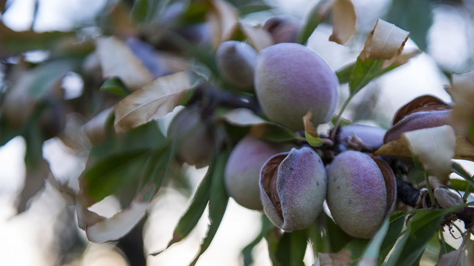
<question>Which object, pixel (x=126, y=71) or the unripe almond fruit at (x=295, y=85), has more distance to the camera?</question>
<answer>pixel (x=126, y=71)</answer>
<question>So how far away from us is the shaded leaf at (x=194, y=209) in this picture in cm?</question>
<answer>34.0</answer>
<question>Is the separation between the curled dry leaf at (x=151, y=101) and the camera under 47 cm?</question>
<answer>yes</answer>
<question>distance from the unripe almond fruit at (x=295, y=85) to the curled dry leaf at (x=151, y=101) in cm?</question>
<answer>6.3</answer>
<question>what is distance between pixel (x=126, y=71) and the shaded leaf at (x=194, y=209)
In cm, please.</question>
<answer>8.0</answer>
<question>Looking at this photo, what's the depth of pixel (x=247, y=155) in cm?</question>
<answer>32.8</answer>
